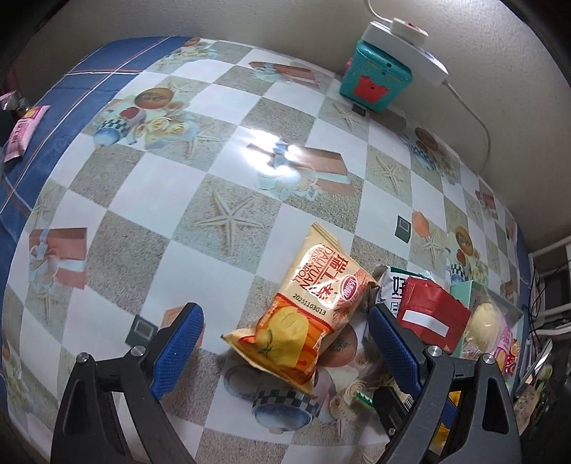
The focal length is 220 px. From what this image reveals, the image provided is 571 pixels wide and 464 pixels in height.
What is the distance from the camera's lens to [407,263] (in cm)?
18.7

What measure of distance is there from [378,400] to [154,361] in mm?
132

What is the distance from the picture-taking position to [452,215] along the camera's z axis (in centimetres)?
23.4

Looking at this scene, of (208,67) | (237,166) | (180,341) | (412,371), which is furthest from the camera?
(208,67)

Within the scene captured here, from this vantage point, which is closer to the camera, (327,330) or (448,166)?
(327,330)

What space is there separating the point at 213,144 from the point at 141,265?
0.117 meters

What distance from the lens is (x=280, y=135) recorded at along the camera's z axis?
0.630ft

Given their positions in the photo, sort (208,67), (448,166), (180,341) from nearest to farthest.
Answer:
(180,341)
(208,67)
(448,166)

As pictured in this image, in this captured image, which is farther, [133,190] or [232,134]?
[232,134]

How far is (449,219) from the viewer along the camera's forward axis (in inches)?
8.98

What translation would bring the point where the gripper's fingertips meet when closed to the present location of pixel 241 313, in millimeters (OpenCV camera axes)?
(-29, 11, 10)

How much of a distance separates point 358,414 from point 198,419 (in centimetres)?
12.7

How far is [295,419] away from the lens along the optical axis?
0.125 meters

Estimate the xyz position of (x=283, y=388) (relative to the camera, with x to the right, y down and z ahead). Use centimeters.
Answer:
(-0.1, 10.1, 13.1)

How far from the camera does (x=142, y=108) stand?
165mm

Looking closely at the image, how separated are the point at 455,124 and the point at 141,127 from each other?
46.2cm

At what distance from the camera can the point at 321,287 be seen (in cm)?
13.0

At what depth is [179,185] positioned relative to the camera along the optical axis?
15.4 cm

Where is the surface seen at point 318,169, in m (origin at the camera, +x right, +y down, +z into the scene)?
(0.031, -0.070, 0.190)

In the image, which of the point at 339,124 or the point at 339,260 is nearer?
the point at 339,260

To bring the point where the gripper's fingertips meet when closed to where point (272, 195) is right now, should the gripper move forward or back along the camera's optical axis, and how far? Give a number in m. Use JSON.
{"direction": "forward", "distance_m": 0.040}

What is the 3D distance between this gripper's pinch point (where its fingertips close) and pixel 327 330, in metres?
0.032

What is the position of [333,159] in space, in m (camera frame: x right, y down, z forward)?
(0.048, -0.083, 0.199)

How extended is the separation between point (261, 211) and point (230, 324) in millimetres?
85

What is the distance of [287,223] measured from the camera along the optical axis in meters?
0.168

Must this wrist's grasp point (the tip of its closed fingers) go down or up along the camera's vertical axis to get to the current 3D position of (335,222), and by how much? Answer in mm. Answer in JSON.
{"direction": "up", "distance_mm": 54}

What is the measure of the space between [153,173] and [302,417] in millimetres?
225
